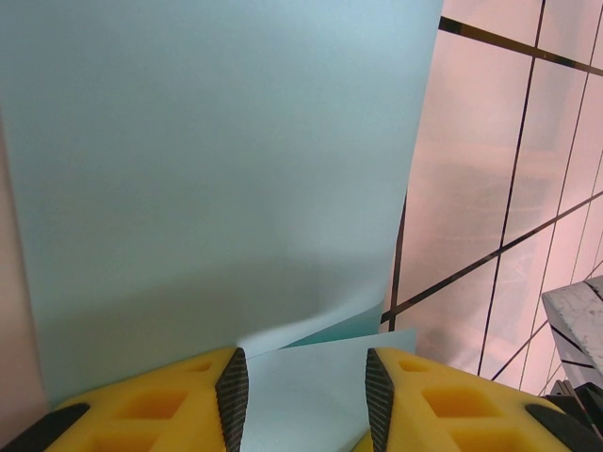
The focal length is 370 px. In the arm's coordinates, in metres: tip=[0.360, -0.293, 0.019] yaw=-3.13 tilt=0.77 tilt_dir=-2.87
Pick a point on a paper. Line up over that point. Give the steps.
Paper: pixel (210, 151)
Spot straight below the gripper: (276, 345)
Gap right in the picture: about -0.016 m
Gap up in the picture: about 0.053 m
Picture right, in the arm's axes = (cos(yaw), sin(yaw)) = (cos(-3.13), sin(-3.13)) = (-1.000, -0.012)
Picture up, in the arm's axes = (-sin(yaw), cos(yaw)) = (0.012, -1.000)
Move = gap right * picture right + gap up * picture up = -0.016 * (-1.000, -0.012) + 0.053 * (0.012, -1.000) = (0.017, -0.053) m
Target = tip + move = (0.360, -0.293) + (0.017, -0.053) = (0.377, -0.346) m
Distance to move = sqrt(0.017^2 + (-0.053)^2) = 0.056 m
Lined up to begin with (within 0.02 m)? 0.056 >= 0.02, so no
